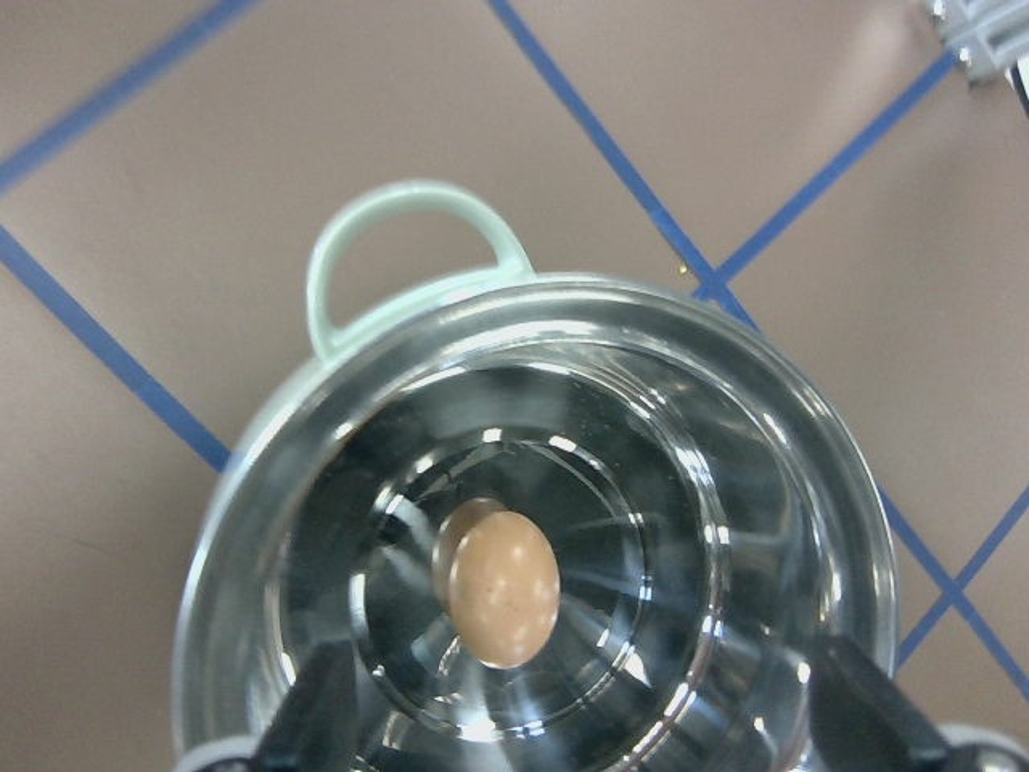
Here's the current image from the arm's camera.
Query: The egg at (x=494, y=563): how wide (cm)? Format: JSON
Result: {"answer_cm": 4.8}
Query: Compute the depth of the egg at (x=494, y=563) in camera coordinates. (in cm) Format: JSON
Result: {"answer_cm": 27.0}
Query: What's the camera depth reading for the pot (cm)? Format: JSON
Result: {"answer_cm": 31.6}
